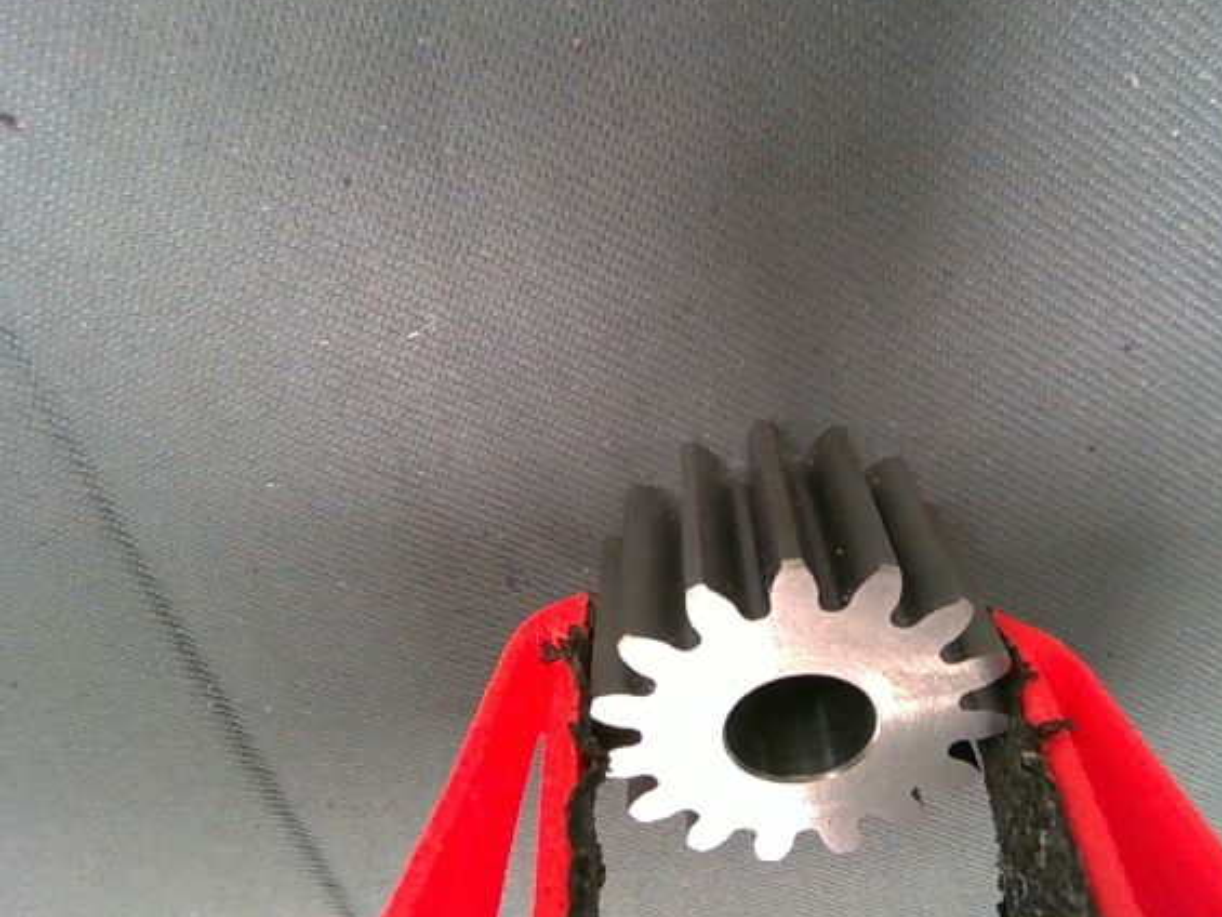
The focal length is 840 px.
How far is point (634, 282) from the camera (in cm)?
8.2
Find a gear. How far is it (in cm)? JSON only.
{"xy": [814, 656], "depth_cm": 7.4}
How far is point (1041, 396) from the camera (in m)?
0.091
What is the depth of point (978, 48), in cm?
7.3
